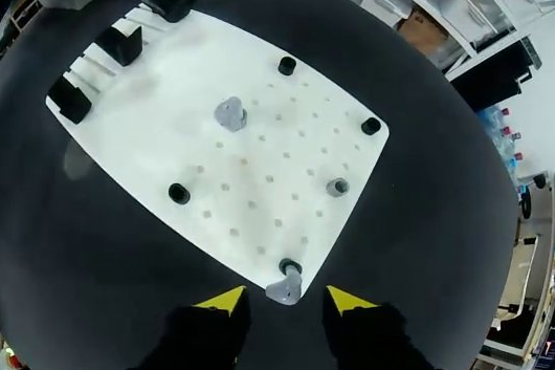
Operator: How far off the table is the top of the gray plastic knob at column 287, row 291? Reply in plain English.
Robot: The top of the gray plastic knob at column 287, row 291 is 1.5 inches above the table.
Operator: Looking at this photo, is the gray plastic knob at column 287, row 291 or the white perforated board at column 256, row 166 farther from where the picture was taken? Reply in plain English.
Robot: In this photo, of the gray plastic knob at column 287, row 291 and the white perforated board at column 256, row 166, the more distant one is the white perforated board.
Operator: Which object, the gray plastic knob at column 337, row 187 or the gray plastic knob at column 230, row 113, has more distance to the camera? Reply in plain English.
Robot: Ranking the gray plastic knob at column 337, row 187 and the gray plastic knob at column 230, row 113 by depth, the farther comes out as the gray plastic knob at column 337, row 187.
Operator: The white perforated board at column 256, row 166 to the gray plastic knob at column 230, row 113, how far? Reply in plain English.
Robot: distance from the white perforated board at column 256, row 166 to the gray plastic knob at column 230, row 113 is roughly 1.6 inches
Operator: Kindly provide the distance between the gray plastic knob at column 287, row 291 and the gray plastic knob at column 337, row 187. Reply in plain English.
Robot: The direct distance between the gray plastic knob at column 287, row 291 and the gray plastic knob at column 337, row 187 works out to 3.0 inches.
